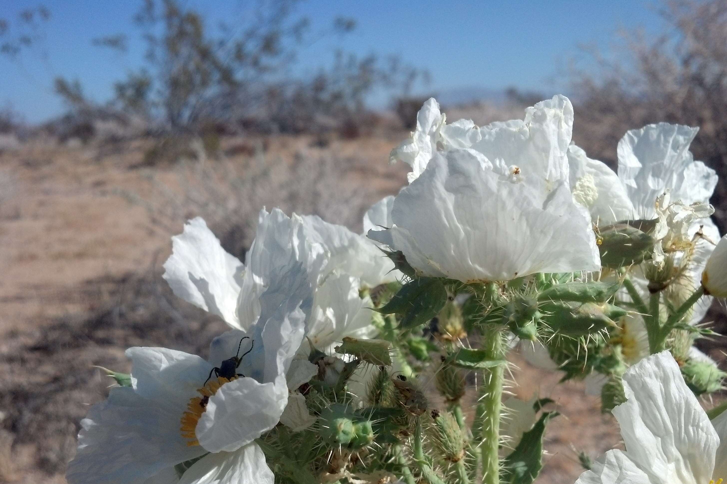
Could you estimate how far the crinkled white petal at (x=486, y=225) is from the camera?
~234 mm
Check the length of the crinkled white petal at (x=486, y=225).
~54 mm
